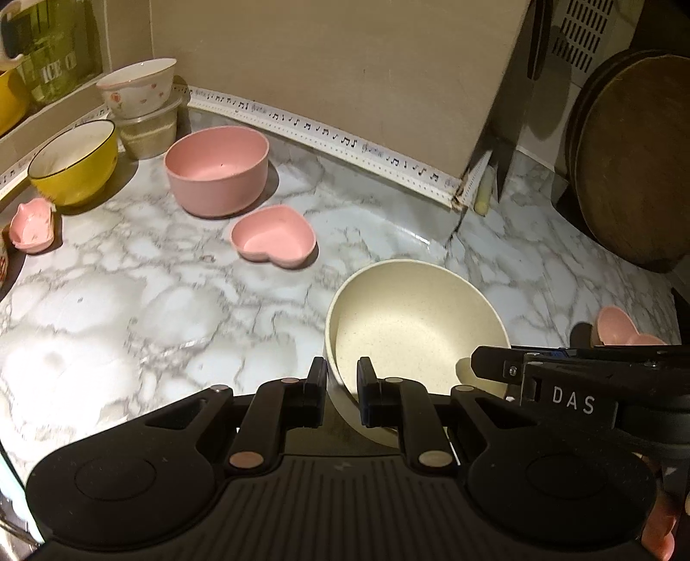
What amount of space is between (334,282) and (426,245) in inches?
4.32

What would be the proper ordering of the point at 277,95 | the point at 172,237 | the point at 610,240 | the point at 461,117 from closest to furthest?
the point at 461,117 < the point at 172,237 < the point at 277,95 < the point at 610,240

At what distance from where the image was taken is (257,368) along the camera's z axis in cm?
22.5

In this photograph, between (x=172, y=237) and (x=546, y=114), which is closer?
(x=172, y=237)

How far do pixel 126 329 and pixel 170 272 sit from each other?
0.066m

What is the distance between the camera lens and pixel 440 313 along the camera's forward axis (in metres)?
0.203

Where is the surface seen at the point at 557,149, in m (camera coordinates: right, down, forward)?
(0.331, -0.210, 0.381)

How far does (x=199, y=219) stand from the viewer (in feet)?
0.999

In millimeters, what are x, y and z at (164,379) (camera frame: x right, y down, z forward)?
(-130, 68, 207)

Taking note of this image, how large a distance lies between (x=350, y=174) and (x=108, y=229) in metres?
0.271

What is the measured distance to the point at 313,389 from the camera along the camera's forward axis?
10.5 cm

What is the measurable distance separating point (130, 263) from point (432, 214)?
0.975 ft

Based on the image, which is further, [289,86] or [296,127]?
[296,127]

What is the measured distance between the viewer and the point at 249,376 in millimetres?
221

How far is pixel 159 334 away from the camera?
22.7 cm

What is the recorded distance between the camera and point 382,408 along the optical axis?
0.100 meters

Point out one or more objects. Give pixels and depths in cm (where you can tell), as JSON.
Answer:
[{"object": "round pink bowl", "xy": [218, 168], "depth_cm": 34.4}, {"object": "yellow bowl", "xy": [73, 162]}, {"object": "round wooden board", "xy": [634, 160]}, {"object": "small pink dish", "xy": [32, 225]}, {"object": "floral white bowl", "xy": [138, 86], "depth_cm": 26.6}, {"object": "cream bowl", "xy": [410, 328], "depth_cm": 20.5}]

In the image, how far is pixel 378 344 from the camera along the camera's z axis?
7.70 inches
